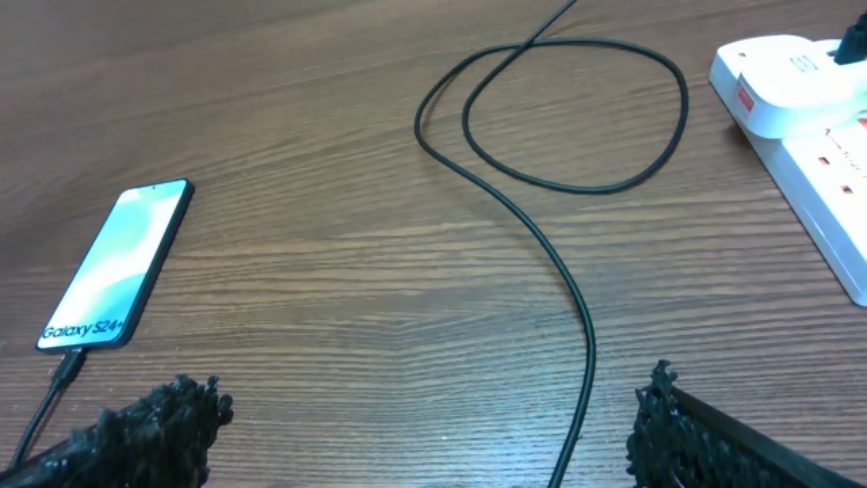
Which side of the fingers is the phone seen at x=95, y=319 on, and how far over? [inches] Answer in JSON. Use signs: + is right.
=> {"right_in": -9.8}
How much does the wrist need to advance for the fingertips to be even with the phone? [inches] Answer in JSON.
=> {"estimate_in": 7.7}
